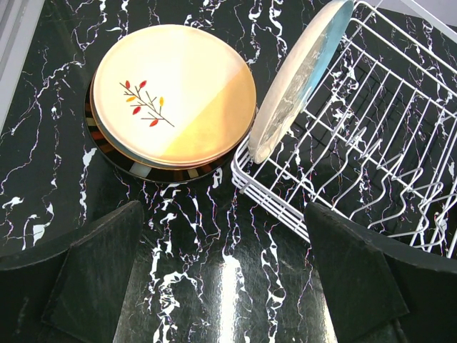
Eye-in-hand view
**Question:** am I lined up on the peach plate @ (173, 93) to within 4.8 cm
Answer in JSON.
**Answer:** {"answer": false}

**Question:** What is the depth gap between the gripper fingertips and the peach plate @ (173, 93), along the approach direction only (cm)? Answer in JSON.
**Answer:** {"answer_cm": 23.2}

